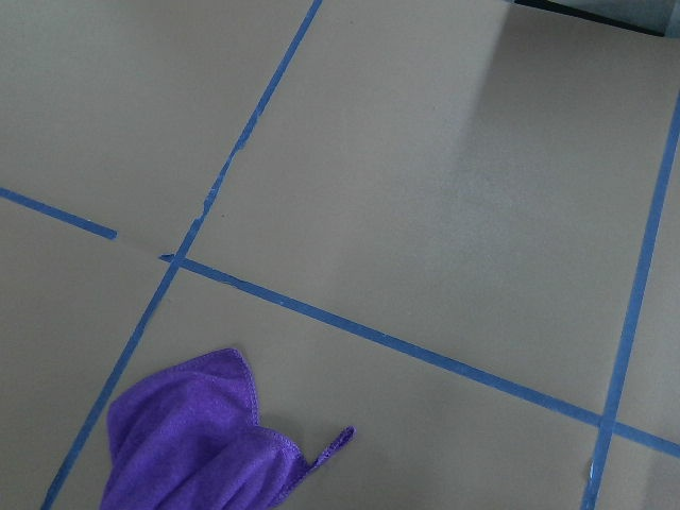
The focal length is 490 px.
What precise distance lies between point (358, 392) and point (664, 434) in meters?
0.240

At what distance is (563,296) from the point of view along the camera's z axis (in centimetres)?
42.3

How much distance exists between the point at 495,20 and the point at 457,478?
457mm

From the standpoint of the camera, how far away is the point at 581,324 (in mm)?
414

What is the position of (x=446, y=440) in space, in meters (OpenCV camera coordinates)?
(0.084, 0.150, 0.393)

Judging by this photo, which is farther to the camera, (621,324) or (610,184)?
(610,184)

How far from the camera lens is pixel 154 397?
1.349 ft

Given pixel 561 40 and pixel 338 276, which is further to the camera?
pixel 561 40

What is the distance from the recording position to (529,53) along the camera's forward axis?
51.0 centimetres

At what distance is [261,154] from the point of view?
1.637ft

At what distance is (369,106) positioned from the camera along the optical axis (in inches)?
19.96

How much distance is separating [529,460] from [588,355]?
0.099m

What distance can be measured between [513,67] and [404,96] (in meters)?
0.117

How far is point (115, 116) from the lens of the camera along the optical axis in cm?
53.2

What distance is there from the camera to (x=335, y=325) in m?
0.433

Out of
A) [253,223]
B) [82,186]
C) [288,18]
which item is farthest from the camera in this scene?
[288,18]

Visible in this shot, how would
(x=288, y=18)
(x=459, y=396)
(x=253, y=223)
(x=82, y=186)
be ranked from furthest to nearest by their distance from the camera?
(x=288, y=18), (x=82, y=186), (x=253, y=223), (x=459, y=396)

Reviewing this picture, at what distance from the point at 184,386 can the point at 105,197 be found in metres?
0.219

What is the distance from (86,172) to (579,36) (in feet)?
1.750

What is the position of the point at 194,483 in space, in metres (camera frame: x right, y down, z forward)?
(-0.109, 0.171, 0.364)

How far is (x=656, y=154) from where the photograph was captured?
1.509 feet

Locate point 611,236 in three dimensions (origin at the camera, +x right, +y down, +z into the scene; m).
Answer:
(0.241, -0.015, 0.437)
